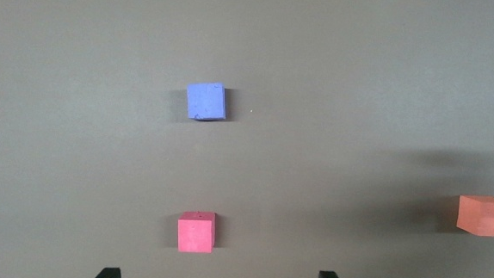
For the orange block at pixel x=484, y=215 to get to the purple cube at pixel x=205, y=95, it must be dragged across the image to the left.
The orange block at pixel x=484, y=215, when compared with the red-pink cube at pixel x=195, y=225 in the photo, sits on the right.
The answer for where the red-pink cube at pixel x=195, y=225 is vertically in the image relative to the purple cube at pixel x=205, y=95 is down.
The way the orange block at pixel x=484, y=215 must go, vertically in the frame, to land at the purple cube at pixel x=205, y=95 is up.
